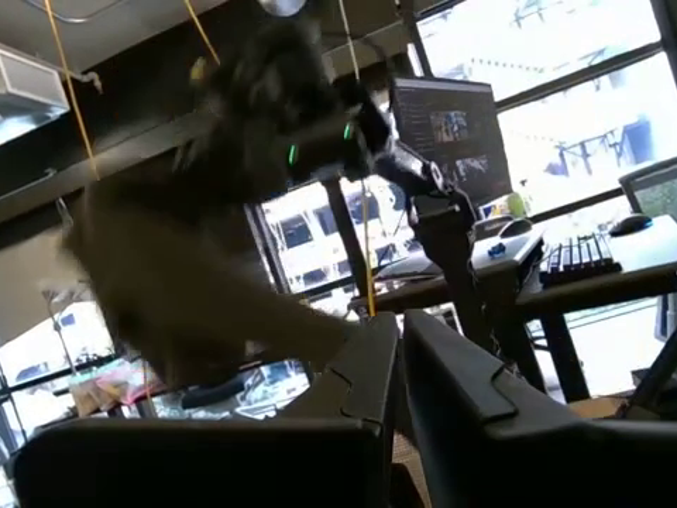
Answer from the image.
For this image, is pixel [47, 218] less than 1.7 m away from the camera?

no

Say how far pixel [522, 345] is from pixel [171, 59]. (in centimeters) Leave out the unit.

336.7

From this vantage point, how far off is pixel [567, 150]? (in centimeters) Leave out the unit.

312.0

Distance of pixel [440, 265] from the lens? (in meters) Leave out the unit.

0.665

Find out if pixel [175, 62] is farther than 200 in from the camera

no

